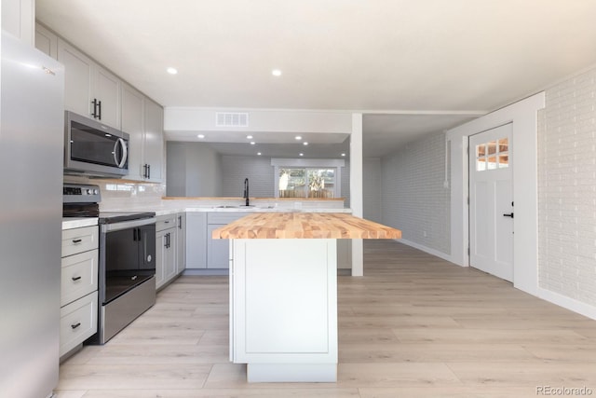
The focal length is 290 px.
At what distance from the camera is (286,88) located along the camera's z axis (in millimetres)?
3250

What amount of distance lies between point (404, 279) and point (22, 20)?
4274 mm

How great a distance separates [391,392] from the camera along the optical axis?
63.3 inches

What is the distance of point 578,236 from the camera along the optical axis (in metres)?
2.81

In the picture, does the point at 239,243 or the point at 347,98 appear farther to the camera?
the point at 347,98

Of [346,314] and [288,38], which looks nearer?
[288,38]

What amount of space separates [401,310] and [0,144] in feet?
9.96

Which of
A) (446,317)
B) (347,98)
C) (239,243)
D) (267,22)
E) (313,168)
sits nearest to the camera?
(239,243)

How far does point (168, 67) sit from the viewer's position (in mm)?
2752

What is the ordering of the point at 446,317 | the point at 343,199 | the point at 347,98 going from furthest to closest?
1. the point at 343,199
2. the point at 347,98
3. the point at 446,317

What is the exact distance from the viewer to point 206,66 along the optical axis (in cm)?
272

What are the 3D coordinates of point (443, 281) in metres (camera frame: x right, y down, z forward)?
(1.88, 1.07, 3.79)

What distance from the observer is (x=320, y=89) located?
10.8ft

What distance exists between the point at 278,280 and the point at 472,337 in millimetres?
1673

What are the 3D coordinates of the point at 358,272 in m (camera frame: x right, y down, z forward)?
(0.84, 1.03, 4.10)

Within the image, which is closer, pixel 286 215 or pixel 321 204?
pixel 286 215

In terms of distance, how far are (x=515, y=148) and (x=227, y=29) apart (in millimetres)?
3524

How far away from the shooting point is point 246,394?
1.59 m

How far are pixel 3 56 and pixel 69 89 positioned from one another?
1247 mm

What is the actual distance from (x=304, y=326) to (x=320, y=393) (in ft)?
1.16

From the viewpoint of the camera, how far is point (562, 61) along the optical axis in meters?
2.60

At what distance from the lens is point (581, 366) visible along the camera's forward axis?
187 centimetres

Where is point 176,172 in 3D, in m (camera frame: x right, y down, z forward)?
(-2.47, -0.53, 5.96)
